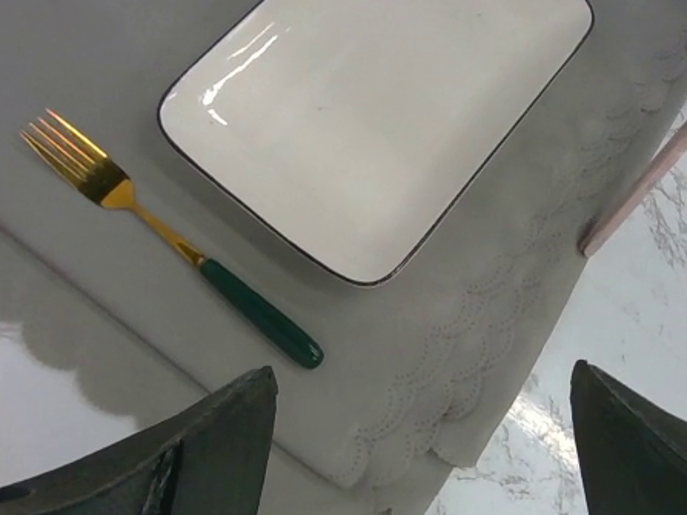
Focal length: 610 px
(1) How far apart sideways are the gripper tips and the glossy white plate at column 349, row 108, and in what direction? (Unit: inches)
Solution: Maybe 1.7 in to the left.
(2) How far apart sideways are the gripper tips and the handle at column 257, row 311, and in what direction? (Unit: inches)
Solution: Maybe 3.5 in to the left.
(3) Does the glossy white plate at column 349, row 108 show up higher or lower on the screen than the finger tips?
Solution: The glossy white plate at column 349, row 108 is higher in the image.
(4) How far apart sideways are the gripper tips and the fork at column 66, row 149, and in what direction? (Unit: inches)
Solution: Maybe 7.5 in to the left.
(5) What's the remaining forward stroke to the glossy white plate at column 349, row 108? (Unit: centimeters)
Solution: About 23.6 cm, forward only.
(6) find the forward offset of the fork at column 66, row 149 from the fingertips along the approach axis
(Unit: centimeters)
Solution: Looks like 18.8 cm.
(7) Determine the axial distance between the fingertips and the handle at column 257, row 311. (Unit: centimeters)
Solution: About 12.3 cm.
